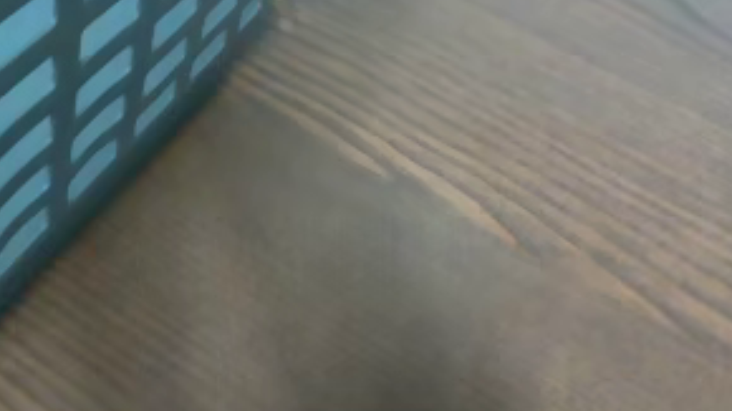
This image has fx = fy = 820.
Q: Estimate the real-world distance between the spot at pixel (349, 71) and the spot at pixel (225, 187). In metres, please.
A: 0.095 m
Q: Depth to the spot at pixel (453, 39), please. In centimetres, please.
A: 42.7 cm
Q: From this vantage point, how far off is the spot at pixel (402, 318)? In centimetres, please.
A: 31.8 cm
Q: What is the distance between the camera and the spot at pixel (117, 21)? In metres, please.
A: 0.298 m
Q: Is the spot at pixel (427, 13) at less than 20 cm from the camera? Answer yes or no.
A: no
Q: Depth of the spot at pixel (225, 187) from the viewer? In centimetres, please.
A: 33.6 cm
